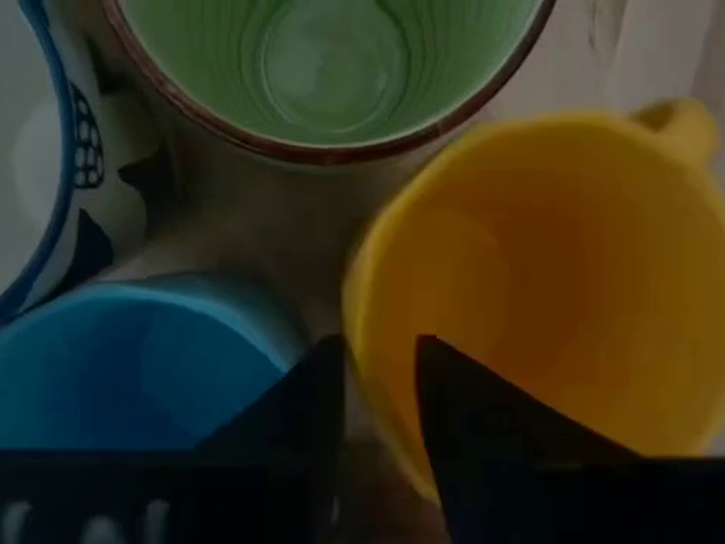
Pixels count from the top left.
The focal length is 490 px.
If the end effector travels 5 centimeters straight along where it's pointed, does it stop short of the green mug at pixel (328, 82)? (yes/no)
Yes.
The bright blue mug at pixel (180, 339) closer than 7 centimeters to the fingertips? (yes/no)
No.
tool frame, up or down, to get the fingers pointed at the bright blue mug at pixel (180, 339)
Down.
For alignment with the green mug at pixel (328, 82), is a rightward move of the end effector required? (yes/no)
No.
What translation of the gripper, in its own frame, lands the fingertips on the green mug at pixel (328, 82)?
1.6 centimeters left, then 6.1 centimeters up, then 10.8 centimeters forward.
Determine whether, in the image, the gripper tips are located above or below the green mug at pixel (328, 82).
Below.
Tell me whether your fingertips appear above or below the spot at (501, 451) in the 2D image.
Above.
